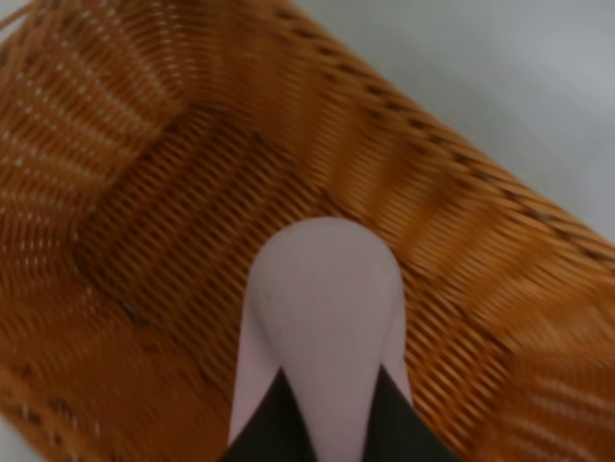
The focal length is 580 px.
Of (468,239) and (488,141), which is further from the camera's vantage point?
(488,141)

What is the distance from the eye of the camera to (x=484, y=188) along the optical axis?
9.27 inches

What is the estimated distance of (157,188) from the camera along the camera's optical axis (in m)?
0.30

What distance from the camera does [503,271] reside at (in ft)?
0.86

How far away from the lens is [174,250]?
296mm

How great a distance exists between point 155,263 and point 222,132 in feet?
0.25

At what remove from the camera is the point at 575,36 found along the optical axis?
0.32 m

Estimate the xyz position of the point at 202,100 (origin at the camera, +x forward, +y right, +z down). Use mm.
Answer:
(306, -56, -68)

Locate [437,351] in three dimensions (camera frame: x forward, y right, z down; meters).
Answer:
(0.295, 0.064, 0.060)

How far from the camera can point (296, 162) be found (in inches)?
11.90

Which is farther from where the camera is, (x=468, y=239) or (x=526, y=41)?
(x=526, y=41)

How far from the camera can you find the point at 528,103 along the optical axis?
1.044ft

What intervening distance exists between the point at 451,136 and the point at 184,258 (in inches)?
5.68

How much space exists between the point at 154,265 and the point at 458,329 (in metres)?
0.16

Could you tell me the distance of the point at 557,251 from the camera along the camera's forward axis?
0.23 metres

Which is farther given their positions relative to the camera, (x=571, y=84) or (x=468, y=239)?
(x=571, y=84)

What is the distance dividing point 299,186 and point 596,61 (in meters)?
0.18
